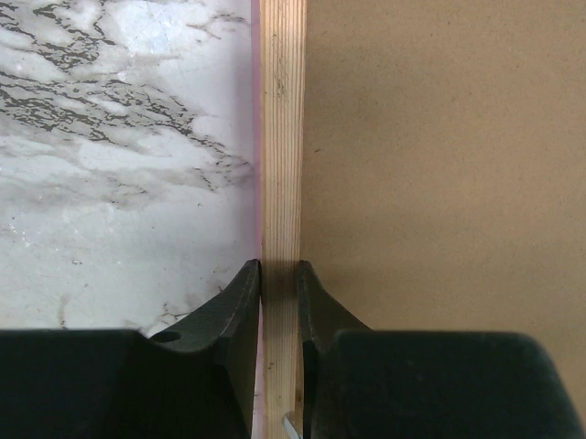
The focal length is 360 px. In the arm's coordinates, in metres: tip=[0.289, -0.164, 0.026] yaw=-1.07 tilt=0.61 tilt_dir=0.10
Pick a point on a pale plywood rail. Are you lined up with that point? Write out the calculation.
Pale plywood rail: at (281, 18)
Going straight down, the gripper lands at: (279, 269)
Offset right in the picture ~ 0.002 m
Offset up in the picture ~ 0.093 m
Picture right, in the arm's axes = (cos(yaw), sin(yaw)) = (cos(-1.07), sin(-1.07)) = (0.480, -0.877)
Picture up, in the arm's axes = (-sin(yaw), cos(yaw)) = (0.877, 0.480)
Move = offset right * picture right + offset up * picture up = 0.002 * (0.480, -0.877) + 0.093 * (0.877, 0.480) = (0.083, 0.043) m
Target = tip + move = (0.289, -0.164) + (0.083, 0.043) = (0.372, -0.121) m
Distance to move = sqrt(0.083**2 + 0.043**2) = 0.093 m
Lined up (within 0.02 m)? 0.093 >= 0.02, so no
